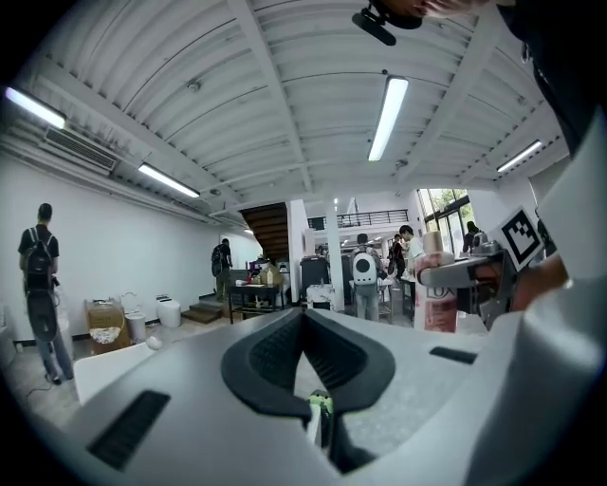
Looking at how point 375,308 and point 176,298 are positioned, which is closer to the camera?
point 375,308

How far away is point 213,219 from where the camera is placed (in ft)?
12.161

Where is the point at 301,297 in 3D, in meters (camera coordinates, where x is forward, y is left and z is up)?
(3.056, 0.045, -1.267)

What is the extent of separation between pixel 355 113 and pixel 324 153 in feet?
2.647

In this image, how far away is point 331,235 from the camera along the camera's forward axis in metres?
2.777

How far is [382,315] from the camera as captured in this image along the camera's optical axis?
2.338 m

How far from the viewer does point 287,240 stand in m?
4.549

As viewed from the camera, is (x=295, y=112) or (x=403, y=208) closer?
(x=295, y=112)

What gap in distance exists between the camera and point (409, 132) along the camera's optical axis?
1.494 metres

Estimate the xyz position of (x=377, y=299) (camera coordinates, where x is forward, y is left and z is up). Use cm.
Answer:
(189.4, -109.3, -87.1)

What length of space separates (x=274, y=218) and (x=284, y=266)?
1.359 m

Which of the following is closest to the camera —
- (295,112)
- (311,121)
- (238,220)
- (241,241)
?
(295,112)

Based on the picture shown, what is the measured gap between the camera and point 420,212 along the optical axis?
6.531 m

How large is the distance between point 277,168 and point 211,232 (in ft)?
11.165

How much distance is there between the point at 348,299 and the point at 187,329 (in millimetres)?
3312

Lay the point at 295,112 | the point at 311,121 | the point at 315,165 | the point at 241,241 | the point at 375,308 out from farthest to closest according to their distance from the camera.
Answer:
the point at 241,241 → the point at 315,165 → the point at 375,308 → the point at 311,121 → the point at 295,112

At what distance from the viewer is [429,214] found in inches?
244.39

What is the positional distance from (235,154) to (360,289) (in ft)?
9.049

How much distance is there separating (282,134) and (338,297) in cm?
275.7

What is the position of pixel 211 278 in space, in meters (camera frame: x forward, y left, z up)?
(3.998, 2.878, -1.196)

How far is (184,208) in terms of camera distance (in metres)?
2.806

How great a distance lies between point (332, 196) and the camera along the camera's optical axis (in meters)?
2.879

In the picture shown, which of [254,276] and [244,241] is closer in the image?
[254,276]
